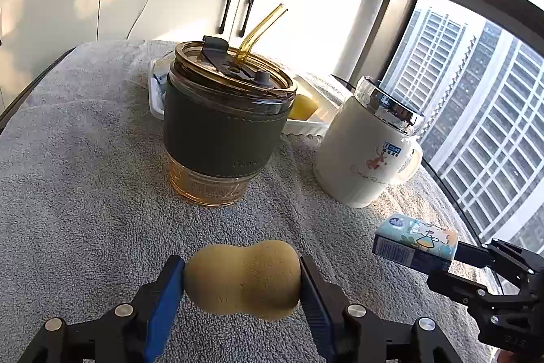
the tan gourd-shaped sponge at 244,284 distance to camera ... 0.10 metres
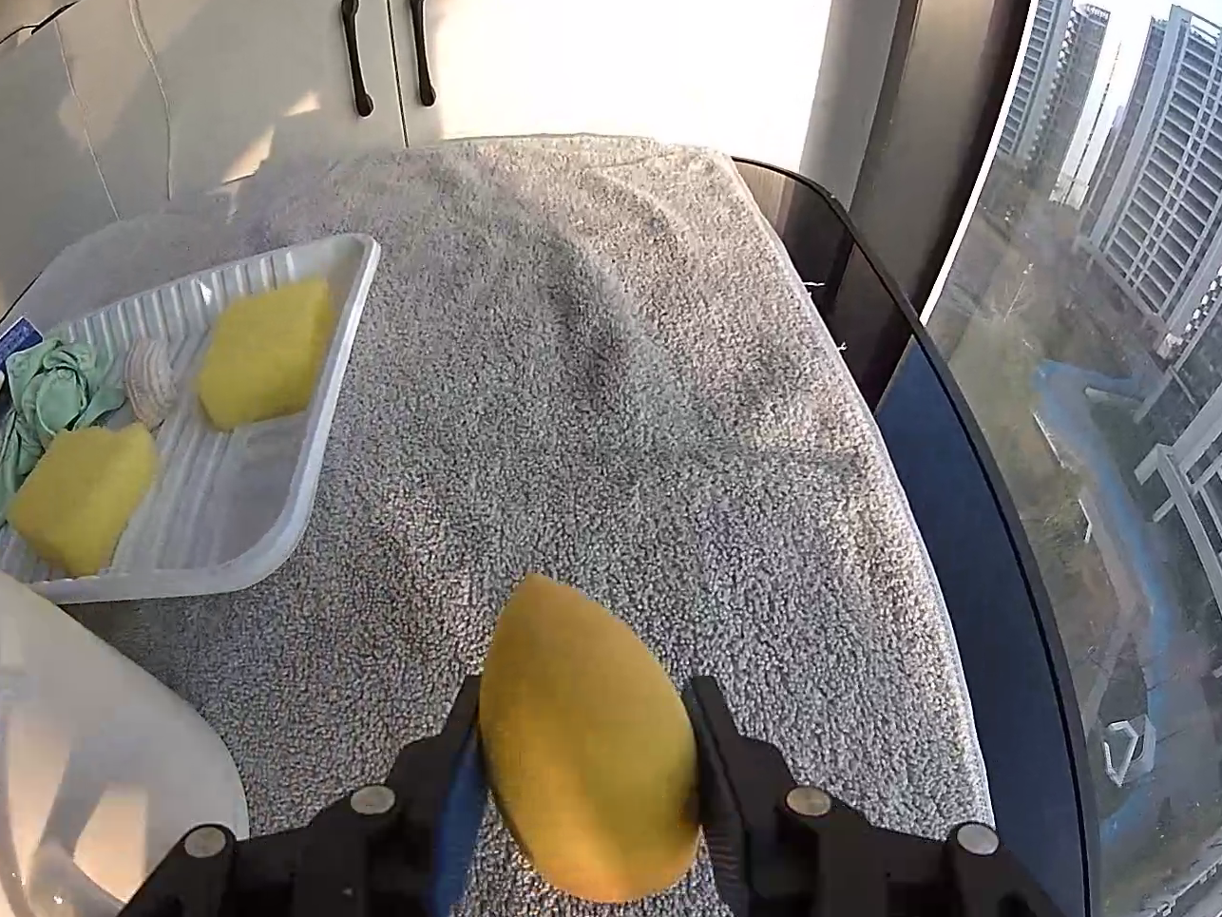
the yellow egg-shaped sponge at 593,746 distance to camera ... 0.09 metres
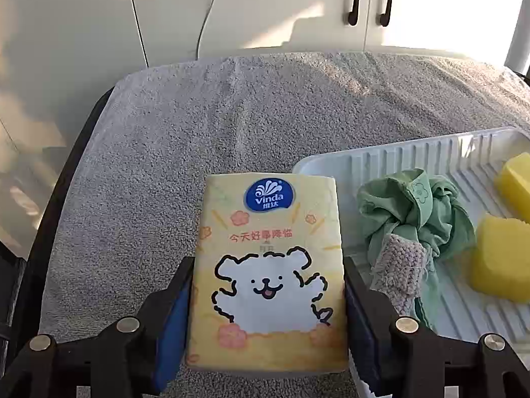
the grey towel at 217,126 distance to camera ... 0.30 metres
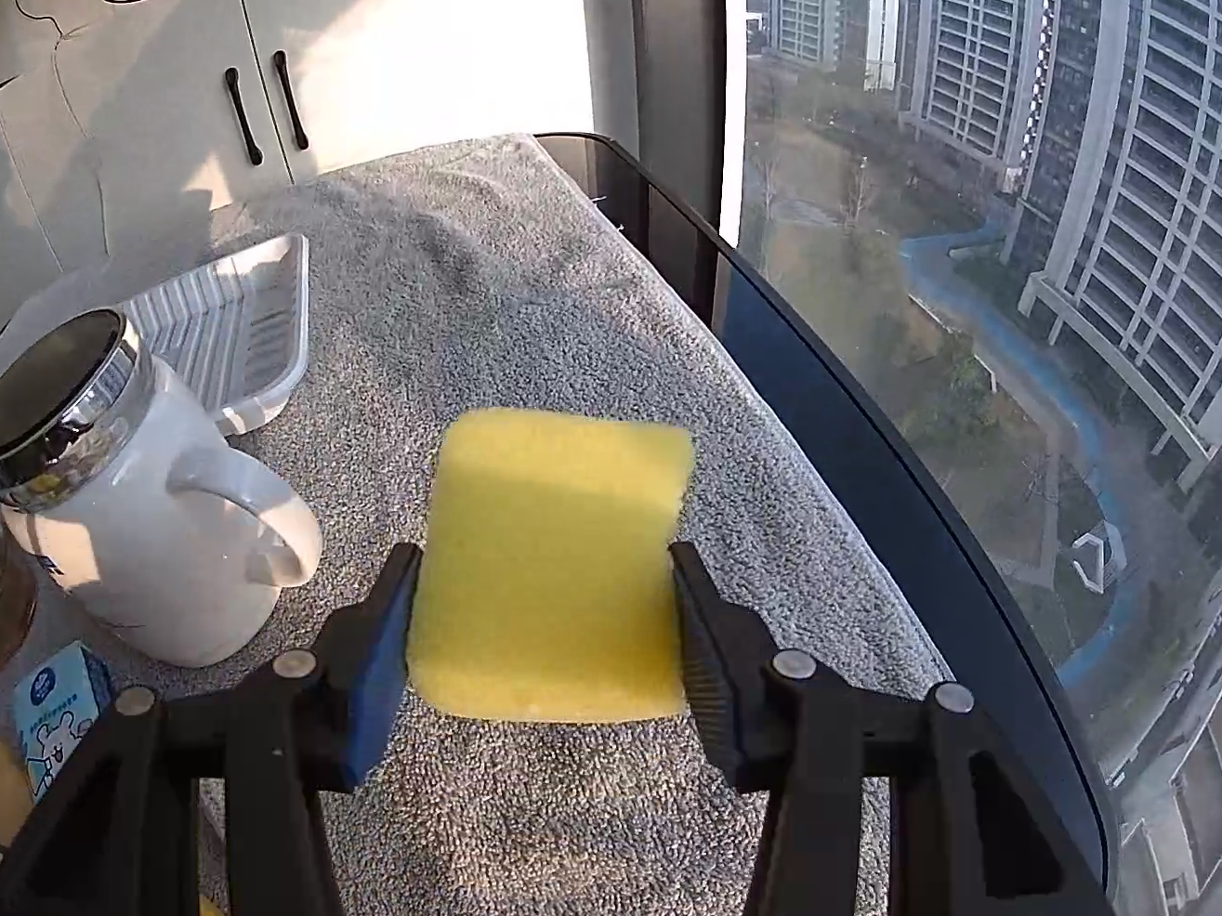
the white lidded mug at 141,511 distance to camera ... 0.14 metres
